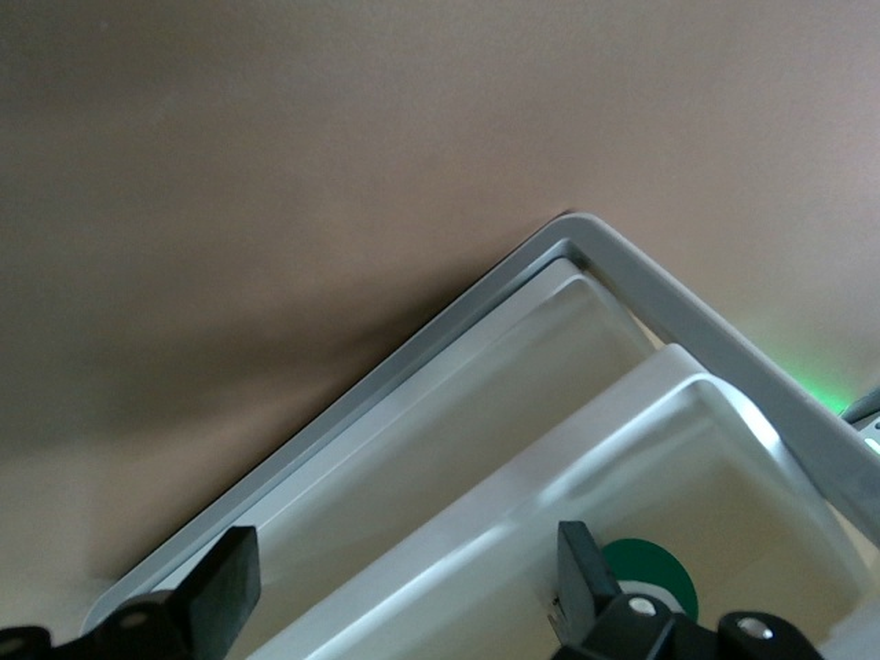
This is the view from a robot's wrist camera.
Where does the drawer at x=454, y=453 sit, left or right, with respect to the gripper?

right

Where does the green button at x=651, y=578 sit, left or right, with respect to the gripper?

right

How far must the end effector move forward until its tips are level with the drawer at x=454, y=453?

approximately 3.8 centimeters

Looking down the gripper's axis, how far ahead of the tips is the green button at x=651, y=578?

approximately 2.0 centimeters

